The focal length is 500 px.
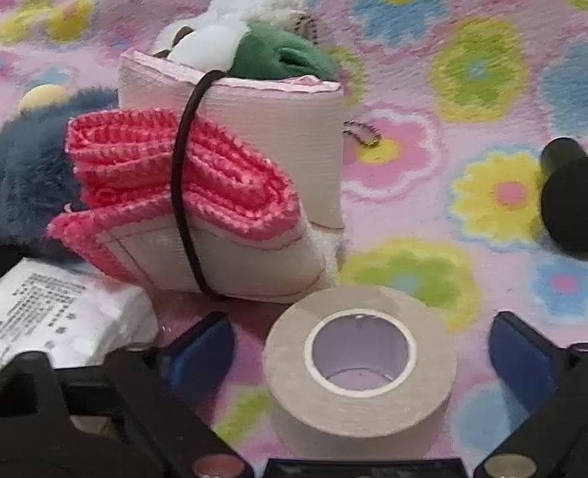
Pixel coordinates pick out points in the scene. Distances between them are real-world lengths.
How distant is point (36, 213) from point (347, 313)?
12.3 cm

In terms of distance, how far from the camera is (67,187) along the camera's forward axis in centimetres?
16.7

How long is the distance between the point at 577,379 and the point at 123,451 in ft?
0.245

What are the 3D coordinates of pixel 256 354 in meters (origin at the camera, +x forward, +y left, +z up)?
(0.145, 0.012, -0.034)

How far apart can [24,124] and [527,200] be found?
22.3 centimetres

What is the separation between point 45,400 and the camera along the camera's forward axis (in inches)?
2.95

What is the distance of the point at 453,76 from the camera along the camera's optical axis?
0.239 meters

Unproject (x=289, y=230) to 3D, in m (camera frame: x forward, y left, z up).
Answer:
(0.108, 0.001, 0.002)

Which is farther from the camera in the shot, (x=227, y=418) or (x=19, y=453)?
(x=227, y=418)

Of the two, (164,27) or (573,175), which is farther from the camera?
(164,27)

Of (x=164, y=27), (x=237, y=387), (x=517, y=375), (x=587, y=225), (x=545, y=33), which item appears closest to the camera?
(x=517, y=375)

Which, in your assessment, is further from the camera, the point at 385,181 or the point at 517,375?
the point at 385,181

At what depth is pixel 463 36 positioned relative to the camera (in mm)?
232

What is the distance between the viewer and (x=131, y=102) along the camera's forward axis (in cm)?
12.9

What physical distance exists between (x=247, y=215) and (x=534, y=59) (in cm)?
19.0

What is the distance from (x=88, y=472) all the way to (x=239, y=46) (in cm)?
18.1

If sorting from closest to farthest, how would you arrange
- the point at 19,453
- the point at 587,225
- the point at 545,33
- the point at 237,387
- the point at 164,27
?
the point at 19,453 → the point at 237,387 → the point at 587,225 → the point at 545,33 → the point at 164,27

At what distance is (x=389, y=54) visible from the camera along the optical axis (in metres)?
0.254

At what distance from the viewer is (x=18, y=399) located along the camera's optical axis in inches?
3.23

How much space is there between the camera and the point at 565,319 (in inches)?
5.74

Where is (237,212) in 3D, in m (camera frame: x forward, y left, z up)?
(0.108, 0.012, 0.006)

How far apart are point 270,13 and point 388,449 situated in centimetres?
20.7

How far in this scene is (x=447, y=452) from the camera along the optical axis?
11.9cm
